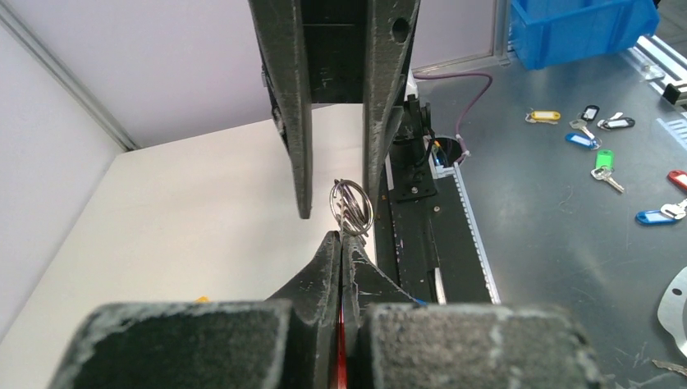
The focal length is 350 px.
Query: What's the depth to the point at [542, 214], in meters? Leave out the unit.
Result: 0.529
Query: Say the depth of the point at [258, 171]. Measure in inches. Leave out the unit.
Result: 30.5
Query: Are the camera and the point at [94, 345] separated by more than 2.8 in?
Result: no
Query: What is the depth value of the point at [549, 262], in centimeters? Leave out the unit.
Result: 47.9
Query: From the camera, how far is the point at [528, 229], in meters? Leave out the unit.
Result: 0.519
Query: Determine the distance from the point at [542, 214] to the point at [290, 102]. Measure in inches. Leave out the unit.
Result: 19.9
